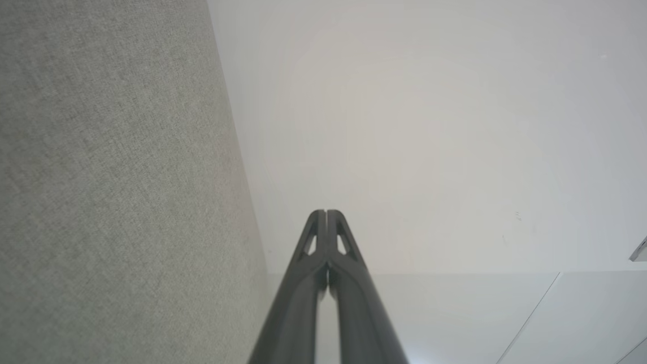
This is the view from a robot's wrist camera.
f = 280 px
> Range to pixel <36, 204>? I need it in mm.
124
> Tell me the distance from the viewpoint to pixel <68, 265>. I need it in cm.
13.9
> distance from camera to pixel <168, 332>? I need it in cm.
21.2
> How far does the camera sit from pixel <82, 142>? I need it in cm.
14.5
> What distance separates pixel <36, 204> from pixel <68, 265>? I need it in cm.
3.5
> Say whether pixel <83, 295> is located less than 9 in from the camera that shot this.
yes
